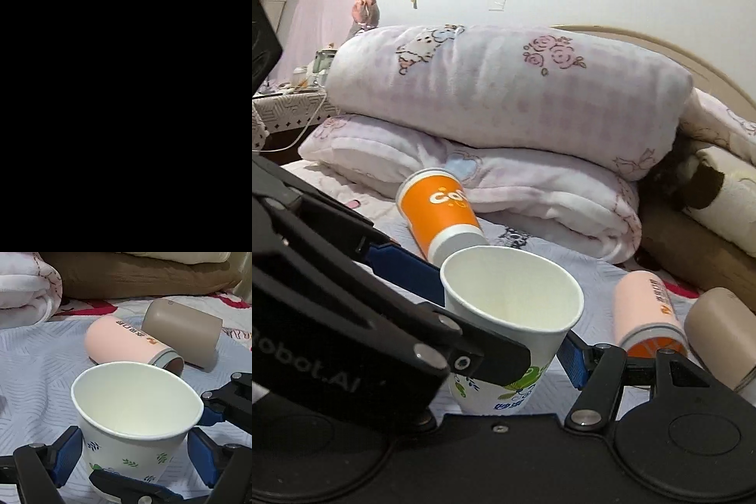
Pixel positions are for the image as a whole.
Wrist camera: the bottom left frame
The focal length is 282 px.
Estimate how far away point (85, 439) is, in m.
0.147
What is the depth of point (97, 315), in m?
0.507
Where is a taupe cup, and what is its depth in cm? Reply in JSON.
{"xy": [184, 336], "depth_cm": 37.5}
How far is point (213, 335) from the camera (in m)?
0.365
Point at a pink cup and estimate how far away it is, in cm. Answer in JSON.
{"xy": [129, 345], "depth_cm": 29.9}
